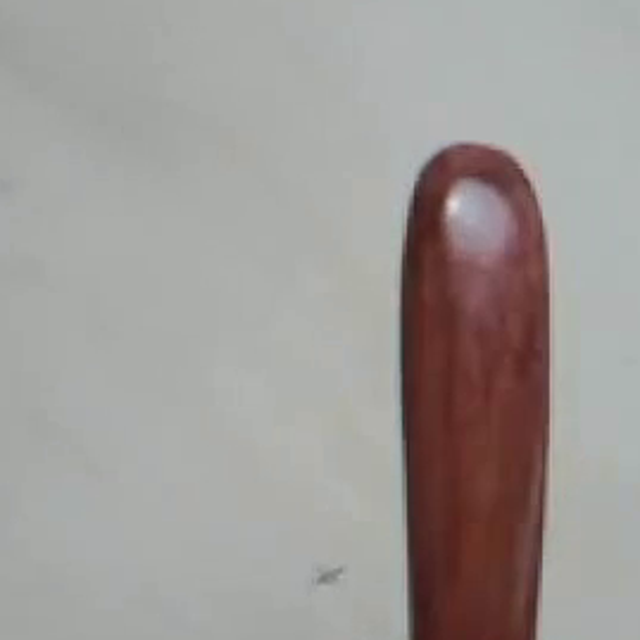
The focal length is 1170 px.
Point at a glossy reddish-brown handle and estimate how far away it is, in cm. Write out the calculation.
Pixel: (474, 255)
Edges: (410, 599), (536, 599)
Size in pixels = 536 − 410 = 126 px
True size ≈ 1.1 cm
Depth = focal length × true size / size in pixels = 1170 × 1.1 / 126 = 10.2 cm
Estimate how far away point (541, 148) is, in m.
0.300
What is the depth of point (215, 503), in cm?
22.1
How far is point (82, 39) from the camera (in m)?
0.223
